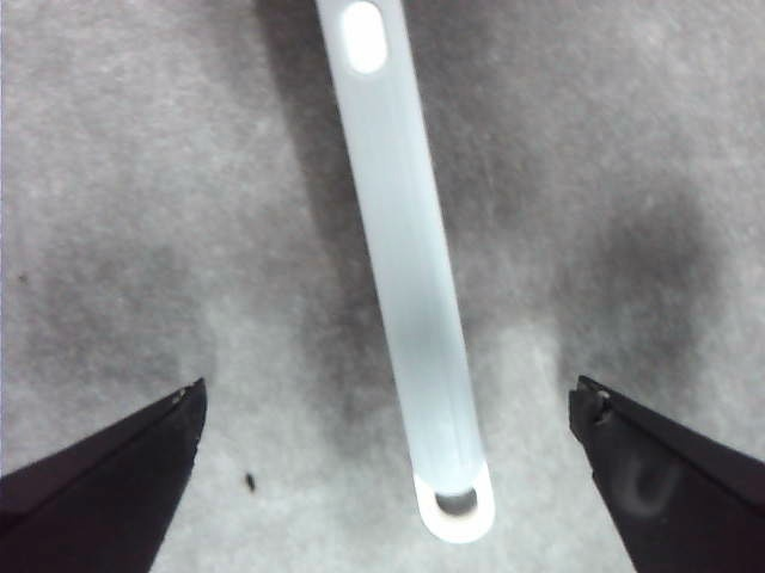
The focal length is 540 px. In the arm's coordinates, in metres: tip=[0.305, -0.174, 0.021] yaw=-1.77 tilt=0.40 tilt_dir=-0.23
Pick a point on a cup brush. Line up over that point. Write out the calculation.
Cup brush: at (407, 288)
Where the gripper would land: (391, 397)
Gap right in the image ≈ 0.004 m
Gap up in the image ≈ 0.026 m
Image right, in the arm's axes = (cos(yaw), sin(yaw)) = (cos(-1.77), sin(-1.77)) = (-0.198, -0.980)
Image up, in the arm's axes = (-sin(yaw), cos(yaw)) = (0.980, -0.198)
Move = gap right * image right + gap up * image up = 0.004 * (-0.198, -0.980) + 0.026 * (0.980, -0.198) = (0.025, -0.009) m
Goal = tip + move = (0.305, -0.174) + (0.025, -0.009) = (0.330, -0.183) m
Distance to move = sqrt(0.025^2 + (-0.009)^2) = 0.027 m
Lined up before the move (within 0.02 m)? 0.027 >= 0.02, so no
